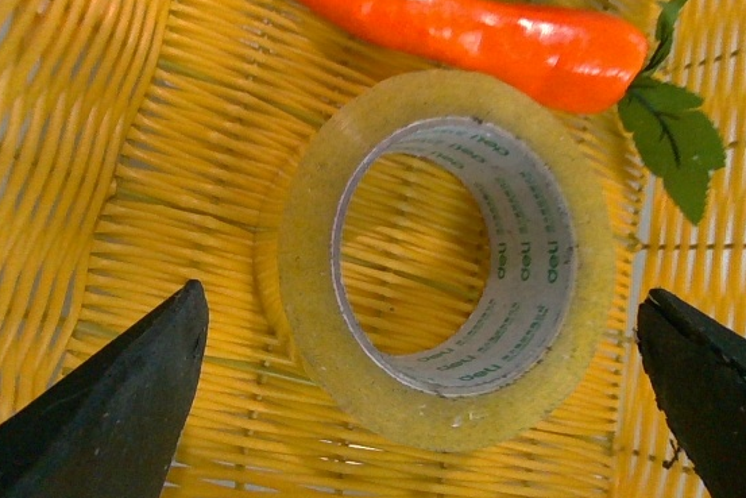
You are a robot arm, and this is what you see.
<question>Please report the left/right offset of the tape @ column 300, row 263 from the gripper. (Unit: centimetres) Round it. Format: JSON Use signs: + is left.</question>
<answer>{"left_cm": 3}</answer>
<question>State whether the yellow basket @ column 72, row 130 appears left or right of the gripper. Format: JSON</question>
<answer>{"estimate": "left"}</answer>
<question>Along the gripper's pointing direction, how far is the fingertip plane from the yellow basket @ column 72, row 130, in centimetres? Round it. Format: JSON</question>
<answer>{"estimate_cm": 6}</answer>
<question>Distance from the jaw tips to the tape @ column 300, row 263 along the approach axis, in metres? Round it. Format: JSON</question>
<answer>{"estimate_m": 0.03}</answer>
